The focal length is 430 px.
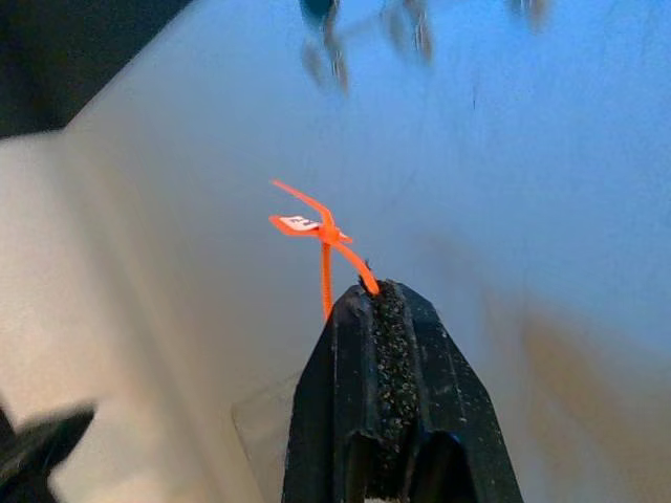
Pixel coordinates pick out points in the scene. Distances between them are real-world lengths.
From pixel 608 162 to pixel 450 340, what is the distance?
98 millimetres

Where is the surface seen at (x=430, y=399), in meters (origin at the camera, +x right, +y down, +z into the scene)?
(0.015, 0.025, 0.071)

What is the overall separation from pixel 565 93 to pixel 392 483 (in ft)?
0.45

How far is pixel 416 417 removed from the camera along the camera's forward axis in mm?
68

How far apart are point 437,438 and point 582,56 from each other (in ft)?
0.45

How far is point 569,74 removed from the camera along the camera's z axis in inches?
5.68

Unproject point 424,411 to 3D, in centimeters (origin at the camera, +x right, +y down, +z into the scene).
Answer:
(1.4, 2.6, 6.9)

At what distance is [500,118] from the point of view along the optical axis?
6.39 inches

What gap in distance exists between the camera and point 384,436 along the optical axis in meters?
0.07

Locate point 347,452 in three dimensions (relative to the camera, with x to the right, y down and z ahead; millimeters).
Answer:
(1, 31, 65)

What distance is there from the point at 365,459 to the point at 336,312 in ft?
0.10

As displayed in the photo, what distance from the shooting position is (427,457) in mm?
68

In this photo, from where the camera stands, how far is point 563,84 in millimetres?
146

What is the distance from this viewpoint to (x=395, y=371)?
0.248 ft

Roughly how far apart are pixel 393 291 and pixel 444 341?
0.056 feet

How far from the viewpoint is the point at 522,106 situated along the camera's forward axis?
156 millimetres

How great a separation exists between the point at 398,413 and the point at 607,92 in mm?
130

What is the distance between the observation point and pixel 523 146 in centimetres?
15.8
